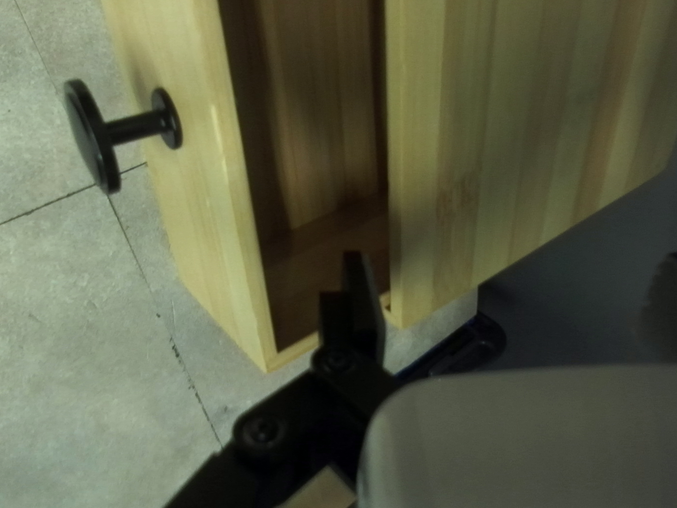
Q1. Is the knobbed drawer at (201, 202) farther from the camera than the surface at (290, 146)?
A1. No

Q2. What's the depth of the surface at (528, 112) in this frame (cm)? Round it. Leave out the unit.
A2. 18

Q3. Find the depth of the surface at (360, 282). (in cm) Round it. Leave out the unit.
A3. 13

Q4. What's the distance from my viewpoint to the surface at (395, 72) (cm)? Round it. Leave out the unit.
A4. 14

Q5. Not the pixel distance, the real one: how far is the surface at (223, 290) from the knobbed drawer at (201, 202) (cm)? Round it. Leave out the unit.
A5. 3

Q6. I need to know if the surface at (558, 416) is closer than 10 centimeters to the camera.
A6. Yes

